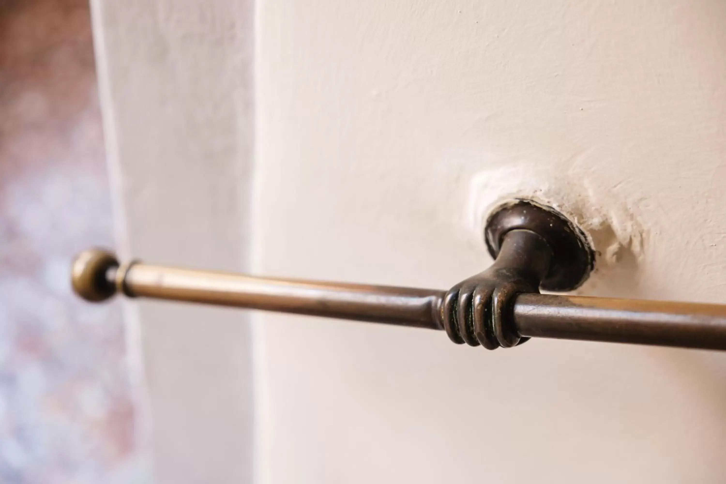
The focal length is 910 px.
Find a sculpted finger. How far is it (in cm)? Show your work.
Pixel: (483, 318)
Endpoints: (479, 286), (487, 349)
Apparent span = √((487 - 479)² + (349 - 286)²) = 64 px
True span ≈ 3.1 cm
Depth = focal length × true span / apparent span = 910 × 3.1 / 64 = 44.1 cm
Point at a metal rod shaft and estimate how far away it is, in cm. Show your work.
Pixel: (287, 295)
Endpoints: (107, 275), (438, 310)
Apparent span = √((438 - 107)² + (310 - 275)²) = 333 px
True span ≈ 18.9 cm
Depth = focal length × true span / apparent span = 910 × 18.9 / 333 = 51.6 cm
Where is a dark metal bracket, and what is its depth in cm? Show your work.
Pixel: (516, 273)
Endpoints: (454, 341), (565, 218)
Apparent span = √((565 - 454)² + (341 - 218)²) = 166 px
True span ≈ 8.8 cm
Depth = focal length × true span / apparent span = 910 × 8.8 / 166 = 48.2 cm
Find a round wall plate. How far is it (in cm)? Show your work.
Pixel: (555, 237)
Endpoints: (496, 208), (590, 270)
Apparent span = √((590 - 496)² + (270 - 208)²) = 113 px
True span ≈ 6.2 cm
Depth = focal length × true span / apparent span = 910 × 6.2 / 113 = 49.9 cm
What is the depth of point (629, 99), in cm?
46.0
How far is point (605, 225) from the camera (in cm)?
48.8
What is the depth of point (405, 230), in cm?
56.2
